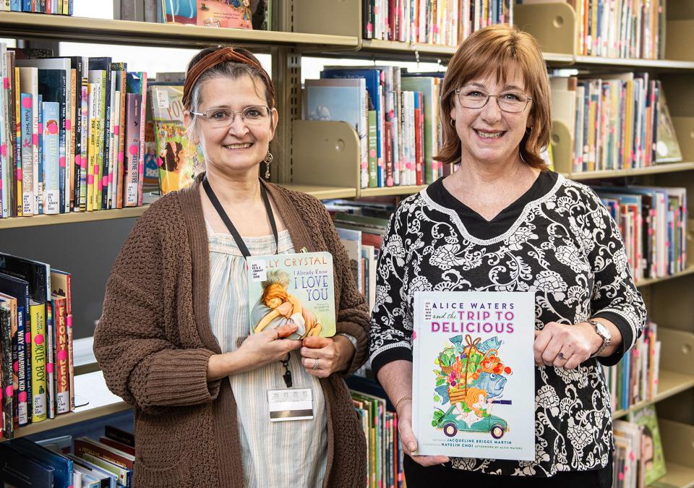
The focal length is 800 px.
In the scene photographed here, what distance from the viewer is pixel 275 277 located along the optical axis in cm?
166

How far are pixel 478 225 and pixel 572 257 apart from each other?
20 centimetres

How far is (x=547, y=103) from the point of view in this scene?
68.2 inches

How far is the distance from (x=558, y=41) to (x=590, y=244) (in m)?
1.63

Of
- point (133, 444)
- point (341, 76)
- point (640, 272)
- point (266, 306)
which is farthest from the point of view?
point (640, 272)

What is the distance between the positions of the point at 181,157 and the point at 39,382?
638 millimetres

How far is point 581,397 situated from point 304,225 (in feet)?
2.34

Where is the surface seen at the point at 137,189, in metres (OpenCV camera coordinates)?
(-0.51, -0.13, 1.93)

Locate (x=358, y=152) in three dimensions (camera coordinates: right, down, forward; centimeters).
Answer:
(3, -26, 231)

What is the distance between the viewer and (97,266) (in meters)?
2.53

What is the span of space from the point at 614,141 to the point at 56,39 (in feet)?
7.41

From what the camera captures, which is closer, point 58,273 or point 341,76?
point 58,273

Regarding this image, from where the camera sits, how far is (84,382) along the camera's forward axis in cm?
220

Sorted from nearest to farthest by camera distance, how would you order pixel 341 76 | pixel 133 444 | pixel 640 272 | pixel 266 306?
pixel 266 306 → pixel 133 444 → pixel 341 76 → pixel 640 272

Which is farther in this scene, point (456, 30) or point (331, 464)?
point (456, 30)

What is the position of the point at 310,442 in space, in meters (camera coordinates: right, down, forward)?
(-0.08, 0.44, 1.76)

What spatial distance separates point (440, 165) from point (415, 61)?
25.6 inches

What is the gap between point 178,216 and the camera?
1701 mm

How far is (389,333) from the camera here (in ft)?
5.81

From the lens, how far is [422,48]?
253 centimetres

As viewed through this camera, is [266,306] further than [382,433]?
No

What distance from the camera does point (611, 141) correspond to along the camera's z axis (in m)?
3.34

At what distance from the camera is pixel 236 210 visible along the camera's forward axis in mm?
1777
